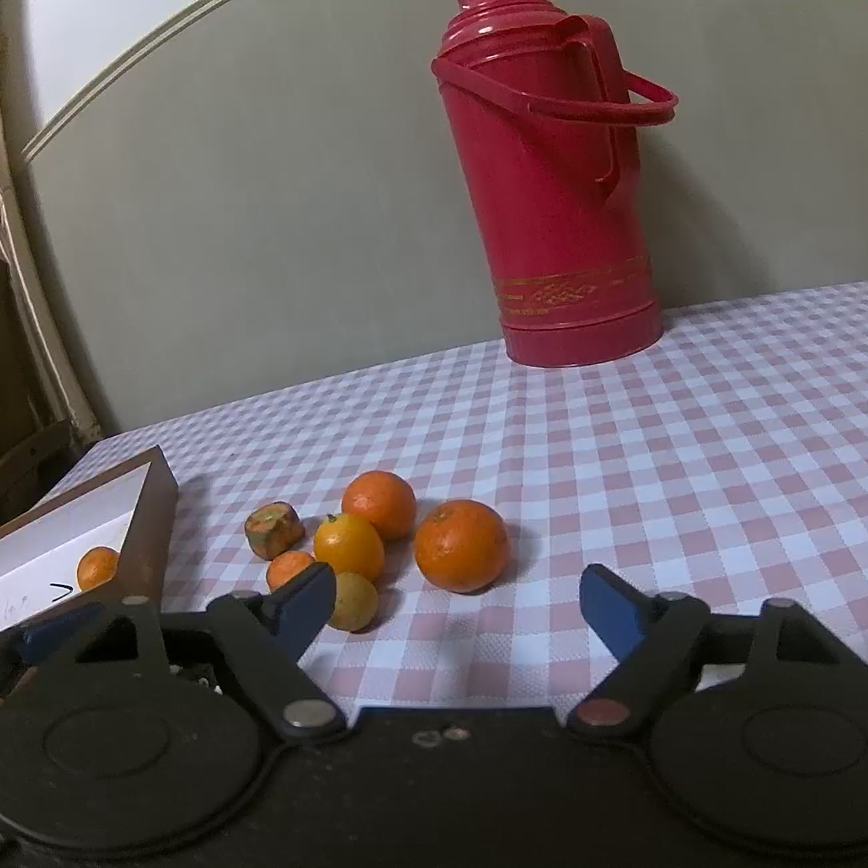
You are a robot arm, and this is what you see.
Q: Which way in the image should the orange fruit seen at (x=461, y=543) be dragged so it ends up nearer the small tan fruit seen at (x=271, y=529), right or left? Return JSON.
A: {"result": "left"}
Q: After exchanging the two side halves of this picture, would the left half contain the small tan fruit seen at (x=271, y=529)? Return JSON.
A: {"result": "no"}
